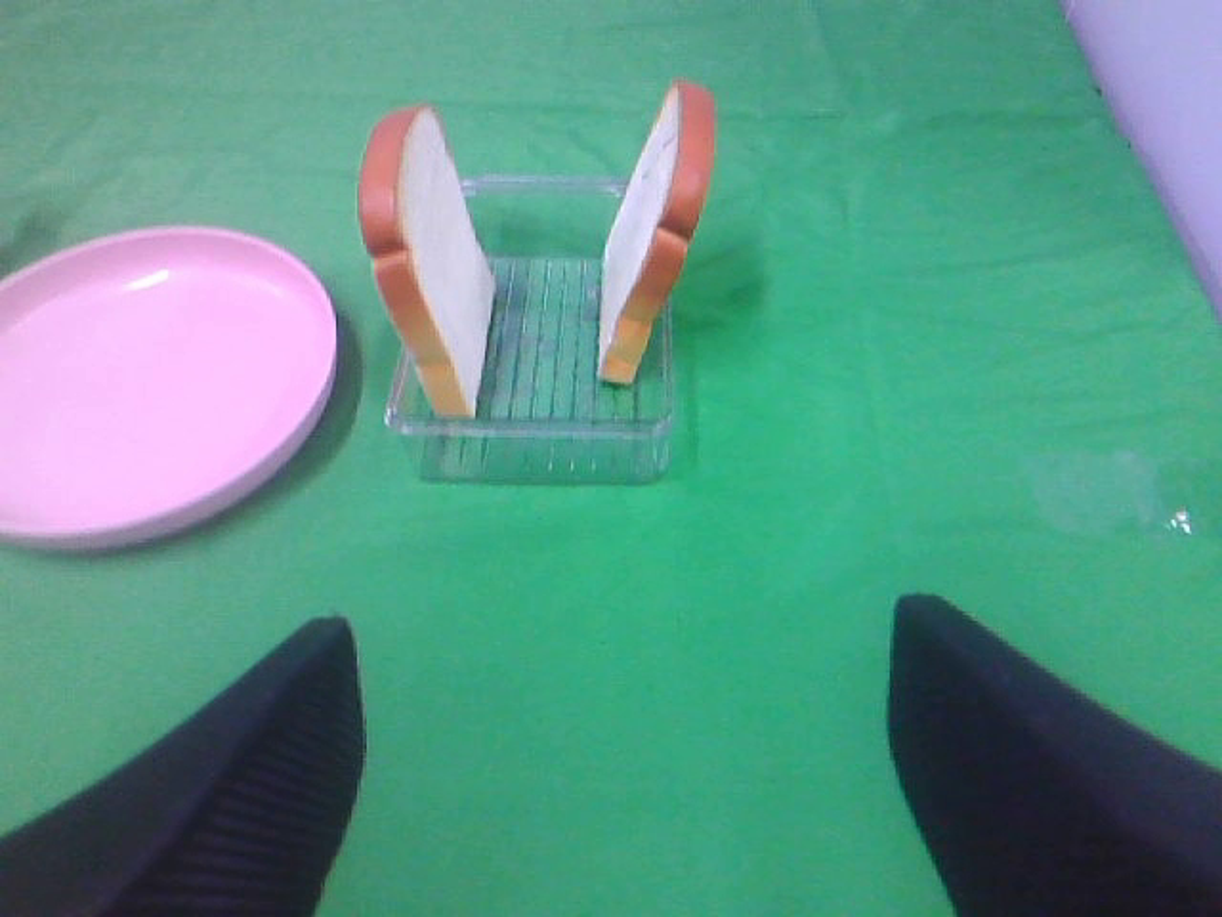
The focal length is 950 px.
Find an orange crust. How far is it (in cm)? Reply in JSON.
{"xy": [697, 109], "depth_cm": 45.3}
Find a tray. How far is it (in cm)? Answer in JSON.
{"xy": [548, 425], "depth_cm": 43.6}
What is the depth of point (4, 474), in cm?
46.7
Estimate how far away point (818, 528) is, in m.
0.45
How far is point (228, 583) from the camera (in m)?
0.43
